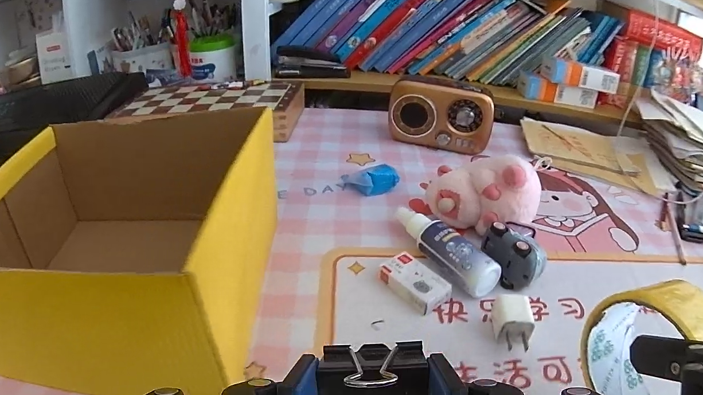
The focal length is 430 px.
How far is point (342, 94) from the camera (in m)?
0.71
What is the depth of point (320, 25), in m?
0.66
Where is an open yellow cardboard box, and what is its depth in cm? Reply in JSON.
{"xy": [105, 231], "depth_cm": 38.1}
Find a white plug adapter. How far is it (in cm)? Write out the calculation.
Pixel: (512, 323)
Edge pixels: (512, 294), (512, 346)
Size in the image = 346 - 294 = 52 px
Real size: about 3.9 cm
Distance from the camera = focal length * real size / size in the image = 430 * 3.9 / 52 = 32.2 cm
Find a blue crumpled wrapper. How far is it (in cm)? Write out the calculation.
Pixel: (372, 179)
Edge pixels: (353, 187), (397, 173)
Size in the image = sqrt((397 - 353)^2 + (187 - 173)^2) = 46 px
Real size: about 5.1 cm
Distance from the camera = focal length * real size / size in the image = 430 * 5.1 / 46 = 47.7 cm
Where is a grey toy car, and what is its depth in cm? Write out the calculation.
Pixel: (515, 254)
Edge pixels: (498, 223), (530, 283)
Size in the image = sqrt((530 - 498)^2 + (283 - 223)^2) = 68 px
Real size: about 5.8 cm
Distance from the camera = focal length * real size / size in the image = 430 * 5.8 / 68 = 36.7 cm
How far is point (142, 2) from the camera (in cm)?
76.2
